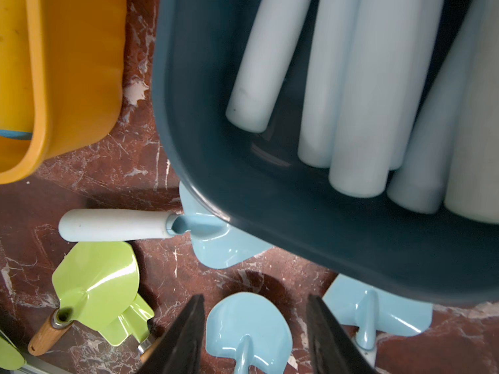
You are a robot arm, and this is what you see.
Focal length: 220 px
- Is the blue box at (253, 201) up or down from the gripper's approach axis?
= up
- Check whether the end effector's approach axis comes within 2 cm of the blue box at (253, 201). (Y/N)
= N
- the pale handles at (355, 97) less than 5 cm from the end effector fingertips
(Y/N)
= N
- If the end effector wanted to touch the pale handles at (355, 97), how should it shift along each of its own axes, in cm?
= right by 4.4, up by 7.3 and forward by 4.2
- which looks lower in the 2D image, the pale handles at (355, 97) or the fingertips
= the fingertips
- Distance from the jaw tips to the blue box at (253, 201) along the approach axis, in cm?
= 2.9
